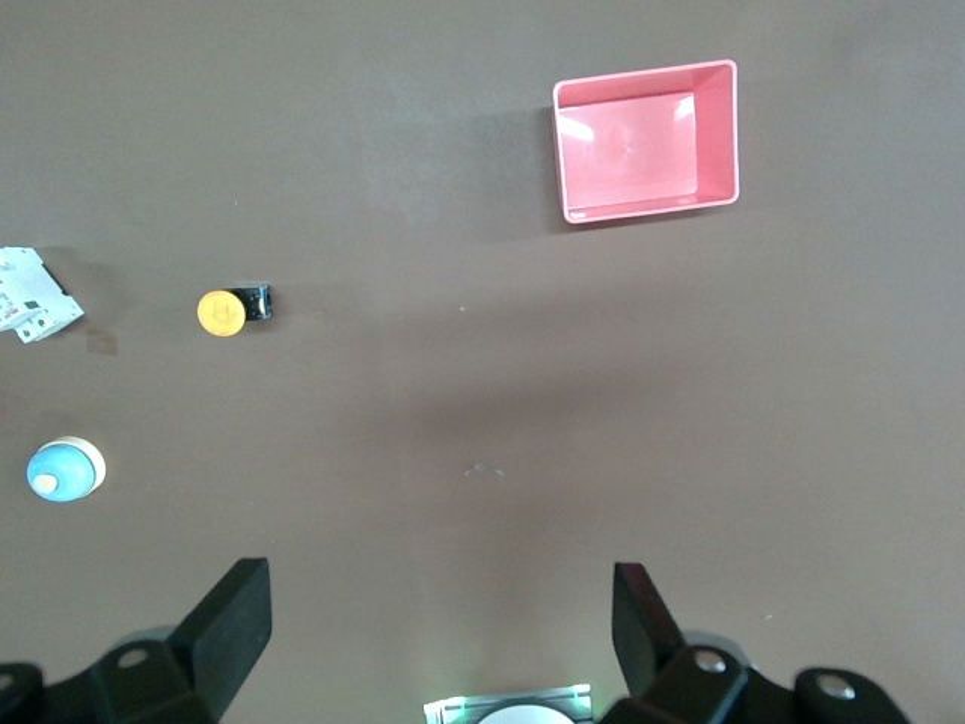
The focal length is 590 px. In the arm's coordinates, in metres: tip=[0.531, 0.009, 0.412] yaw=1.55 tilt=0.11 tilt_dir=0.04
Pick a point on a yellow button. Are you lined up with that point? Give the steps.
Yellow button: pixel (219, 308)
Where the gripper would land: (467, 328)
Offset right in the image ≈ -0.205 m
Offset up in the image ≈ 0.034 m
Image right, in the arm's axes = (cos(yaw), sin(yaw)) = (cos(1.55), sin(1.55)) = (0.021, 1.000)
Image up, in the arm's axes = (-sin(yaw), cos(yaw)) = (-1.000, 0.021)
Move = offset right × image right + offset up × image up = -0.205 × (0.021, 1.000) + 0.034 × (-1.000, 0.021) = (-0.038, -0.204) m
Goal = tip + move = (0.531, 0.009) + (-0.038, -0.204) = (0.493, -0.195) m
Length of the move = √((-0.038)² + (-0.204)²) = 0.208 m
Lined up (within 0.02 m)? 0.208 ≥ 0.02, so no
